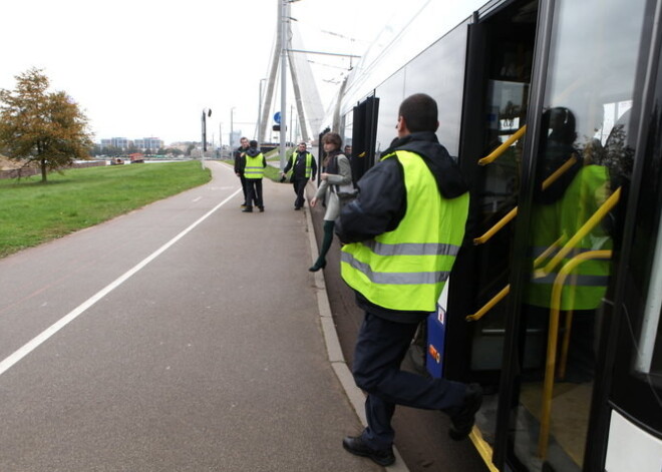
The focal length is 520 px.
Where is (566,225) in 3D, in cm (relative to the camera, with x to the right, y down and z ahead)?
(95, -4, 210)

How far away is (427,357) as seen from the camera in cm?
364

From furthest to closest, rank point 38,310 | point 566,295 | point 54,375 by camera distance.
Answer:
1. point 38,310
2. point 54,375
3. point 566,295

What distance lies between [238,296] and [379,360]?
3.99 meters

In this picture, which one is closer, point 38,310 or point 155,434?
point 155,434

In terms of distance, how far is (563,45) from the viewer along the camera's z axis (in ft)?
6.73

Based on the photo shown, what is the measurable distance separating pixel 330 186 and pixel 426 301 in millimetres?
4899

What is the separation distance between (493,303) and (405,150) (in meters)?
1.09

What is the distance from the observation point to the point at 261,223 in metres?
12.1

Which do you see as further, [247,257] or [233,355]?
[247,257]

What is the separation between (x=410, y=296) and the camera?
2.51m

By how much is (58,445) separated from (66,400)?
631mm

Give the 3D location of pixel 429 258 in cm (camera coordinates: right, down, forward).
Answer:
(48, 11, 252)

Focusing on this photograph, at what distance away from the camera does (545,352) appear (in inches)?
86.4

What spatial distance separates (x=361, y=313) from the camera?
19.3 feet

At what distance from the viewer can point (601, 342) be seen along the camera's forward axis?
169 cm

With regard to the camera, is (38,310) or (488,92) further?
(38,310)

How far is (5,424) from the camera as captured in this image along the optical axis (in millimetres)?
3414

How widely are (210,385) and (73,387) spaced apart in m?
1.02

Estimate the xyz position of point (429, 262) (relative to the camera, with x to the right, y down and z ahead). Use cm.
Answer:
(48, 13, 252)

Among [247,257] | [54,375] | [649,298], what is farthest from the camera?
[247,257]

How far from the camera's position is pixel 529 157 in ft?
7.24

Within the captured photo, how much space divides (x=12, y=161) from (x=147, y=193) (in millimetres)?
18789
